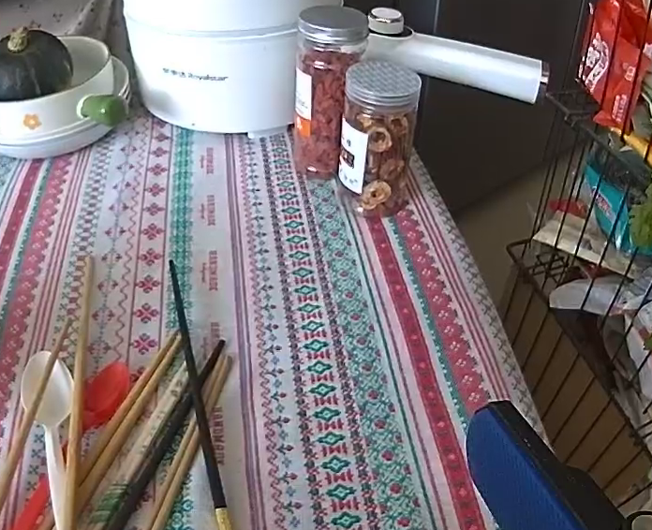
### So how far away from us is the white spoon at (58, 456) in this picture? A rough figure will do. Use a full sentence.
The depth of the white spoon at (58, 456) is 29 centimetres.

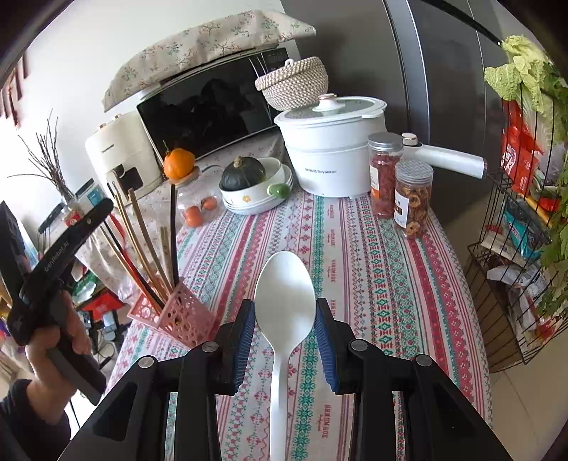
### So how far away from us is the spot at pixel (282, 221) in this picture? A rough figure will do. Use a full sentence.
The depth of the spot at pixel (282, 221) is 44 centimetres.

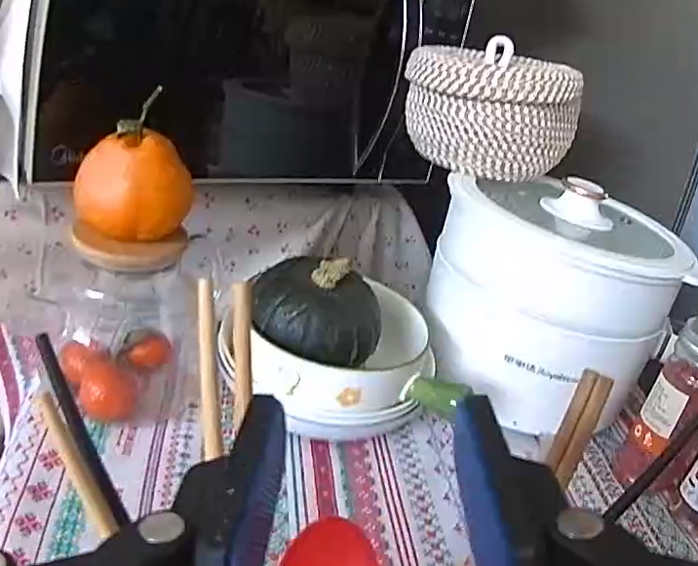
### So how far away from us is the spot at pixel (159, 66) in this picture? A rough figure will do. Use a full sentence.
The depth of the spot at pixel (159, 66) is 46 centimetres.

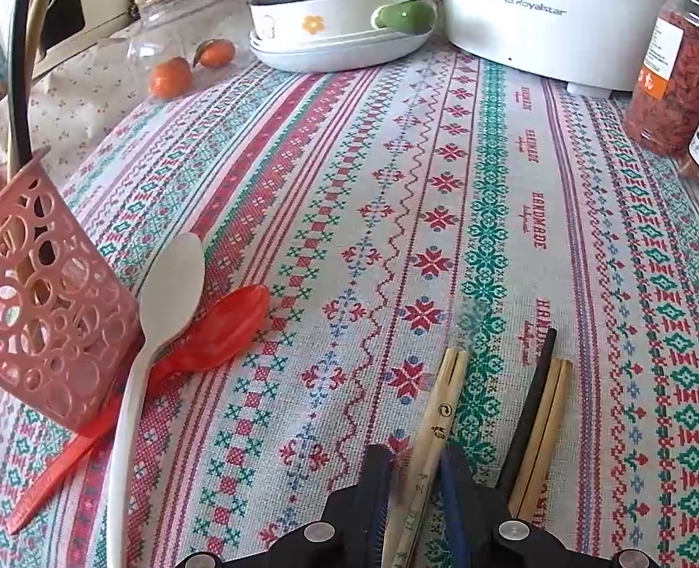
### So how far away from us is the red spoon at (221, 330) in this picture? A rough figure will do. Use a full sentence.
The depth of the red spoon at (221, 330) is 15 centimetres.

